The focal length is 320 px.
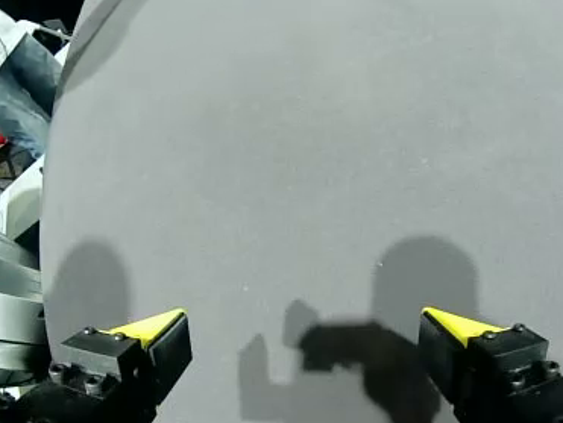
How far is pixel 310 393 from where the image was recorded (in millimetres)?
196

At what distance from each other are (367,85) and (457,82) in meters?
0.08

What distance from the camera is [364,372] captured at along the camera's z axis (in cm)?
19.2

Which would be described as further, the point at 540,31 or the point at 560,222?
the point at 540,31

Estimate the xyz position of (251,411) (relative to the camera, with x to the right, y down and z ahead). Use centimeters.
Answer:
(-2.4, 14.6, 20.1)

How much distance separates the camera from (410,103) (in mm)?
247

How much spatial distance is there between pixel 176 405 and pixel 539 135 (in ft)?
1.24

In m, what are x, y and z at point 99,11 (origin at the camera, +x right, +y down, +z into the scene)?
(-0.403, -0.426, 0.514)

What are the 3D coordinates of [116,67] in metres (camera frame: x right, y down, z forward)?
(-0.245, -0.207, 0.391)

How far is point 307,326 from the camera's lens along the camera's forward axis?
0.21 m

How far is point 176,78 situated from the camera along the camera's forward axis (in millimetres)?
337

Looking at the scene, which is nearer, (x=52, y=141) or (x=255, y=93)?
(x=255, y=93)

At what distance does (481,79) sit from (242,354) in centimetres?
31.1

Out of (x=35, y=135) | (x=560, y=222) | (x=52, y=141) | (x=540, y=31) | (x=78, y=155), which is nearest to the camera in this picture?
(x=560, y=222)

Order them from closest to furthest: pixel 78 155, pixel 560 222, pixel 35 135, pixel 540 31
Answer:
pixel 560 222 → pixel 540 31 → pixel 78 155 → pixel 35 135

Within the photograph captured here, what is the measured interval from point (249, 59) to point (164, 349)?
303 millimetres

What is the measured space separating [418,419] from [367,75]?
28.5cm

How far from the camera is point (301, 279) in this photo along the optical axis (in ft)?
0.74

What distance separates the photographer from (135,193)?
295 millimetres

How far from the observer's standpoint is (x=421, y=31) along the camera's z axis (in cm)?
27.1

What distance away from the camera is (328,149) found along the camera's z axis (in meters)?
0.25

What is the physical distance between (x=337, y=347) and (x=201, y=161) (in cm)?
19.5
